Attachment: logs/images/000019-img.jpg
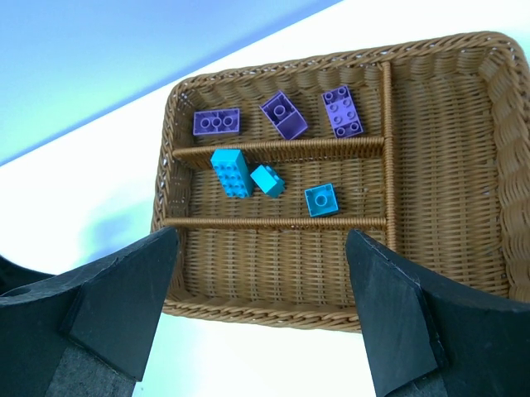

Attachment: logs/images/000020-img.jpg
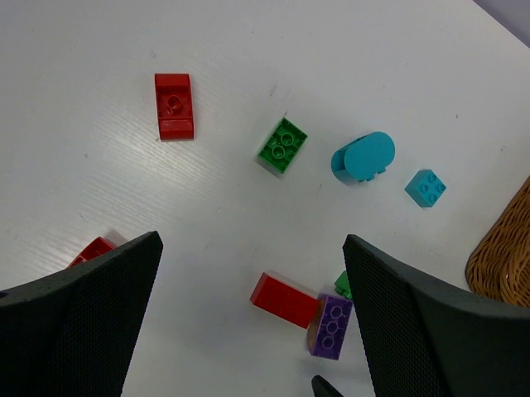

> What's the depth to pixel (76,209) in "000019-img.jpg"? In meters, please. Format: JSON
{"estimate_m": 0.504}
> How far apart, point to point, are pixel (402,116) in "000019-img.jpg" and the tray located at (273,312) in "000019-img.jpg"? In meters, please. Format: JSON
{"estimate_m": 0.266}
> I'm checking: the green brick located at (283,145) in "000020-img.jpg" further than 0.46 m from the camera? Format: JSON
{"estimate": false}
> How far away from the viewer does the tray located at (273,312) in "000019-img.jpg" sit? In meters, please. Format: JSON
{"estimate_m": 0.326}
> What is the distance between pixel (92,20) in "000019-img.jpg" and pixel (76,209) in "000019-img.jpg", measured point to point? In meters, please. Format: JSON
{"estimate_m": 0.277}
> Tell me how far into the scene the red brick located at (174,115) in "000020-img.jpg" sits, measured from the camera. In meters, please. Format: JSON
{"estimate_m": 0.299}
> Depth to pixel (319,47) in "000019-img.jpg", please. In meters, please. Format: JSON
{"estimate_m": 0.434}
